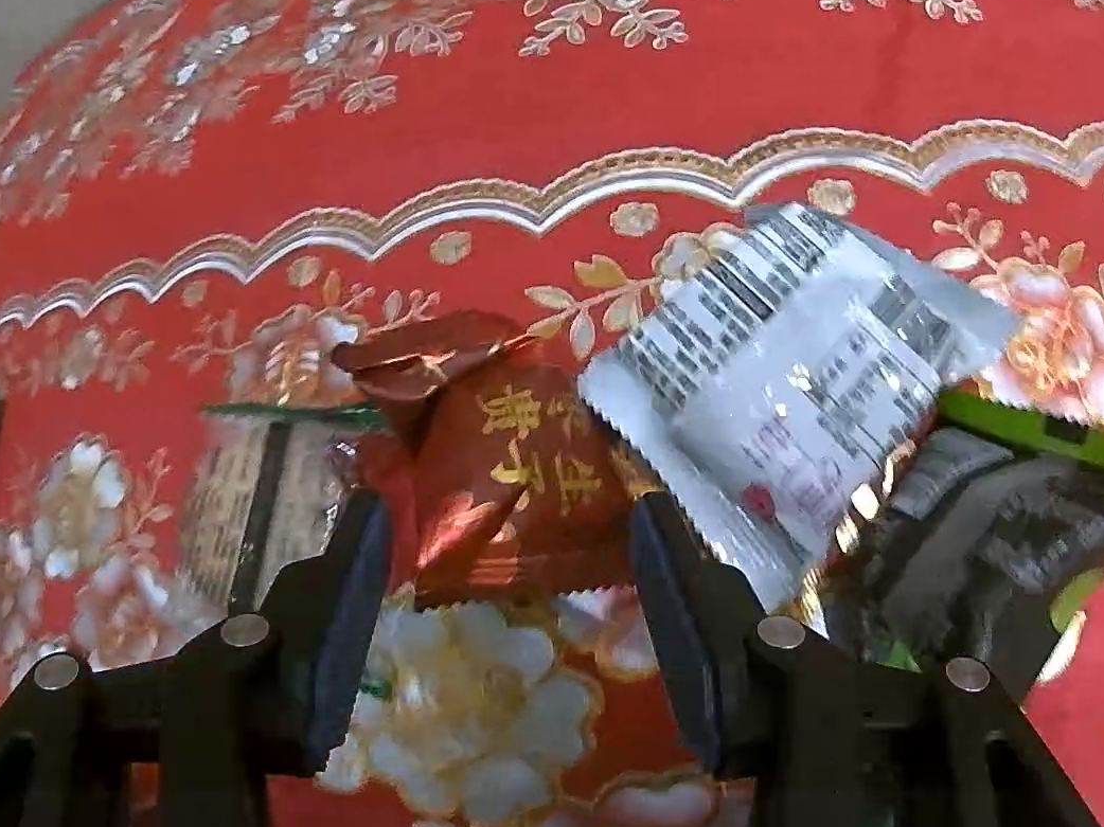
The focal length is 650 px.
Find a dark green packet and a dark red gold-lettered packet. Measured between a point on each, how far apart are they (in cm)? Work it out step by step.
Dark green packet: pixel (1013, 510), depth ~ 7.4 cm
Dark red gold-lettered packet: pixel (518, 496), depth ~ 11.1 cm
Gap in the image plane ~ 7.4 cm
Depth gap = 11.1 - 7.4 = 3.7 cm
Total distance = sqrt(gap in the image plane**2 + depth gap**2) = sqrt(7.4**2 + 3.7**2) = 8.3 cm
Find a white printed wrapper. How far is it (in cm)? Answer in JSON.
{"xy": [771, 391], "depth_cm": 11.3}
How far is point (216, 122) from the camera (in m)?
0.254
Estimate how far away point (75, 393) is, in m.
0.216
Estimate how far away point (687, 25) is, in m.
0.184
